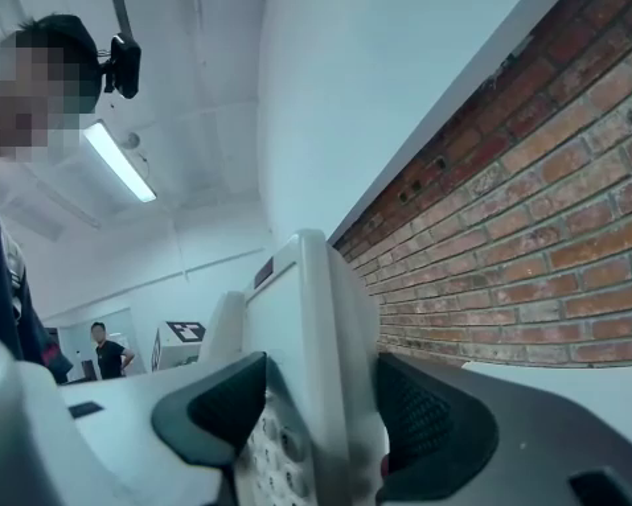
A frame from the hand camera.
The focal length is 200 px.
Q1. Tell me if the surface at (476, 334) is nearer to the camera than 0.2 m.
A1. no

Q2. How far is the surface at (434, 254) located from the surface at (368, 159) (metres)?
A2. Looks like 0.38 m.

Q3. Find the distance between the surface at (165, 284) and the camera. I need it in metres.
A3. Looks like 2.49 m.

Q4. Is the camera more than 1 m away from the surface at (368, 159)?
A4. no

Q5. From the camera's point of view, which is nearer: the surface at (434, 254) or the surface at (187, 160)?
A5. Closer: the surface at (434, 254)

